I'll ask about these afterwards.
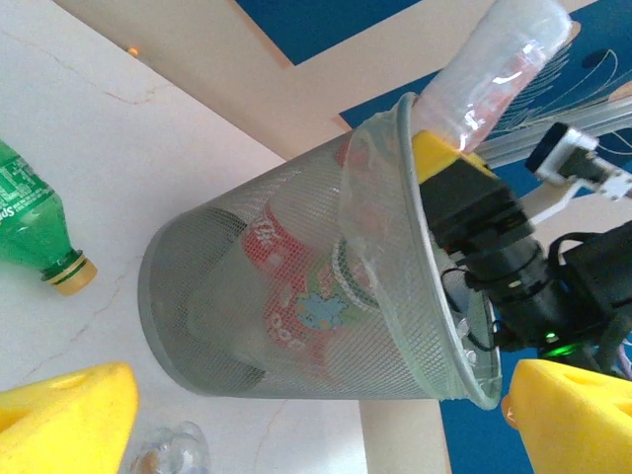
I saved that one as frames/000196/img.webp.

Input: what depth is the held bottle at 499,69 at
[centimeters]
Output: 26.3 centimeters
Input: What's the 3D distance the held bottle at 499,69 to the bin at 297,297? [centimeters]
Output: 20.9 centimeters
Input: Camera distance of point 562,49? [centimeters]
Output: 52.2 centimeters
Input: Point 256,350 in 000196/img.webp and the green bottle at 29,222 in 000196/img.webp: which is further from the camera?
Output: point 256,350 in 000196/img.webp
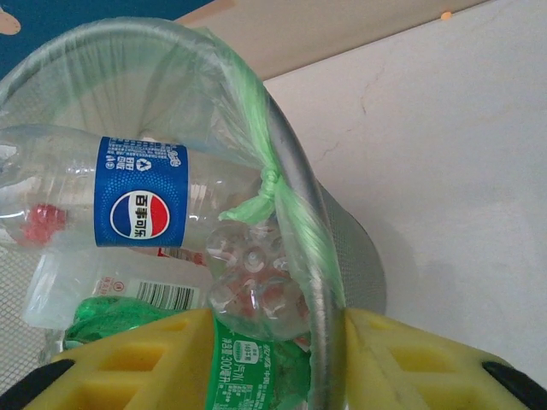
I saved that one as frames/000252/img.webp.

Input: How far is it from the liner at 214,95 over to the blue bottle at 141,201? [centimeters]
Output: 6.1 centimeters
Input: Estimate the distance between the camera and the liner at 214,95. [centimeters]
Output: 12.8 centimeters
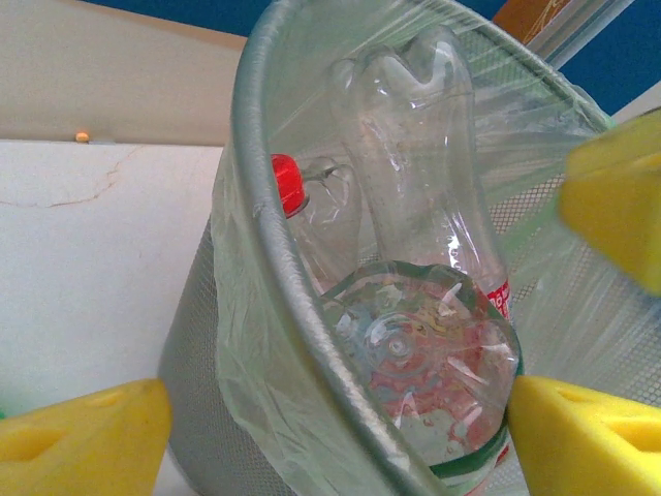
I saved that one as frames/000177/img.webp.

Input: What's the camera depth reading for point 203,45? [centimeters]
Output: 36.2 centimeters
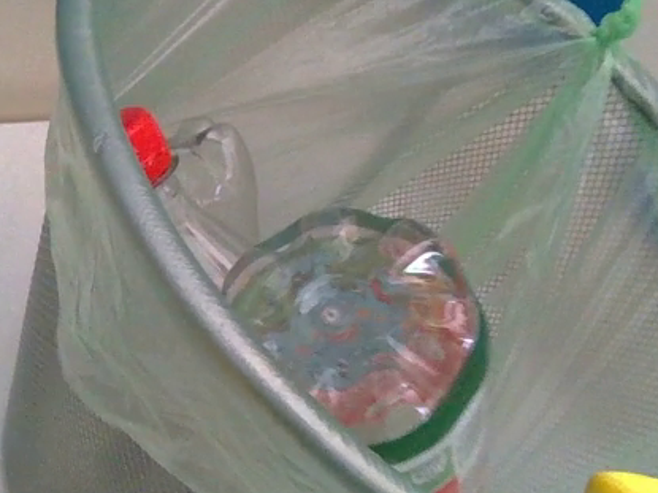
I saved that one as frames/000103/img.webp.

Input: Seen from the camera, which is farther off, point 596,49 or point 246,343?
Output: point 596,49
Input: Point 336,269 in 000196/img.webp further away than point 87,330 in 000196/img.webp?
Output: nope
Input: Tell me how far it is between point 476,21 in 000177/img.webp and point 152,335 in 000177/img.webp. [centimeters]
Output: 31.3 centimeters
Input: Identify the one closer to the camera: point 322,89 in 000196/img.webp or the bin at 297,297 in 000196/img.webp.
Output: the bin at 297,297 in 000196/img.webp
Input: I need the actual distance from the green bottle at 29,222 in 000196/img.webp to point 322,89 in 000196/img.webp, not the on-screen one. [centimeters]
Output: 41.5 centimeters
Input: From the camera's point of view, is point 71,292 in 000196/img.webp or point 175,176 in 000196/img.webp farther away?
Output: point 175,176 in 000196/img.webp
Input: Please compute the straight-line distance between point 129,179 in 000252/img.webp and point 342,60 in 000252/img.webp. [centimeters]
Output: 33.8 centimeters
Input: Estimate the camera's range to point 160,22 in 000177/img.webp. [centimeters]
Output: 32.8 centimeters
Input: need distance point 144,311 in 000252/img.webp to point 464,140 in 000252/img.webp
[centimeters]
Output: 32.7 centimeters
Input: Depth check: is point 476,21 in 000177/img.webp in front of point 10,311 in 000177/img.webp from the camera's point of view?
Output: yep
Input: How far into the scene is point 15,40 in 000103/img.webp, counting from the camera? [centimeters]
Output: 41.2 centimeters
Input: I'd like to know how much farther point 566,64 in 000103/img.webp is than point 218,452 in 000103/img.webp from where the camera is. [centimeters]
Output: 17.5 centimeters
